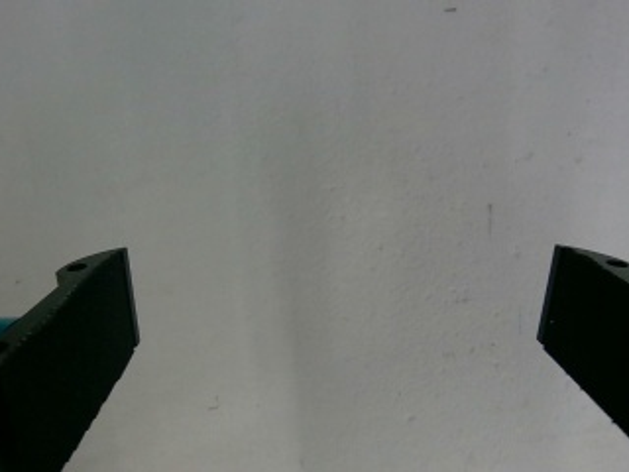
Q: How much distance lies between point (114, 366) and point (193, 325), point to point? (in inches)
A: roughly 4.5 inches
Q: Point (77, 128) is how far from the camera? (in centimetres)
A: Close to 18.2 centimetres.
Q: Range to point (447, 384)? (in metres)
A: It's about 0.213 metres away.
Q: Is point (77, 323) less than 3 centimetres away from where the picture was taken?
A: No
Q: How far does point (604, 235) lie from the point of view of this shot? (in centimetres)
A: It's roughly 20.3 centimetres from the lens.
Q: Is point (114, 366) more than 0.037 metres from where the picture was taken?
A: Yes
